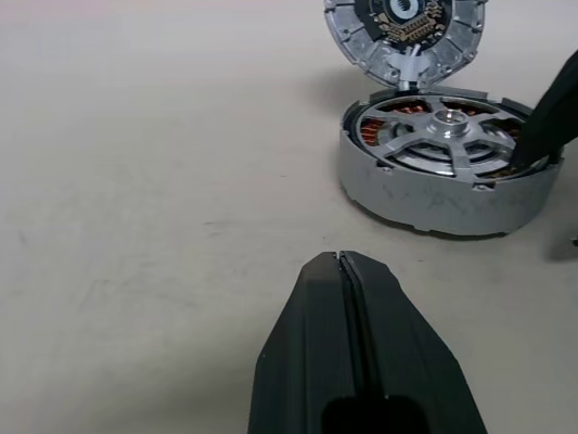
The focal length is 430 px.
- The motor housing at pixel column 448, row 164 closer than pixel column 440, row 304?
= no
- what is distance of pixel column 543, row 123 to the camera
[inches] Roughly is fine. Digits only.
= 6
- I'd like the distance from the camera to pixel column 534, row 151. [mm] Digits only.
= 154
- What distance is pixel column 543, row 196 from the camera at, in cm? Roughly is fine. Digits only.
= 16
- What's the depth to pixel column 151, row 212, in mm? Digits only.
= 186
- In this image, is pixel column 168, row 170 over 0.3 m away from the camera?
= no
